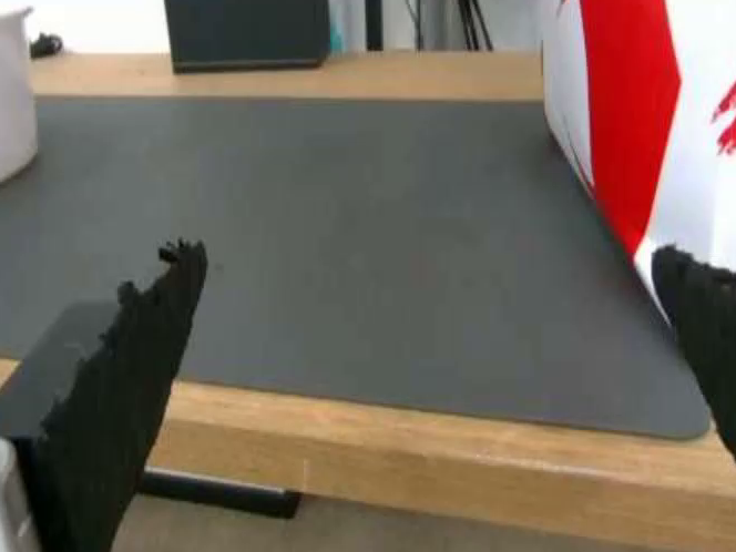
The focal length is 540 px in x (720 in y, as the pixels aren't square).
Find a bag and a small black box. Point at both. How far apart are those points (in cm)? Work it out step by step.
Bag: at (725, 4), depth ≈ 18.3 cm
Small black box: at (237, 19), depth ≈ 70.2 cm
Offset across the image ≈ 35.6 cm
Depth offset = 70.2 − 18.3 = 51.9 cm
Distance = √(offset across the image² + depth offset²) = √(35.6² + 51.9²) = 62.9 cm
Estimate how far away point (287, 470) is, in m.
0.20
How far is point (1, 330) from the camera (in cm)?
26.0
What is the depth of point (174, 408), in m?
0.21
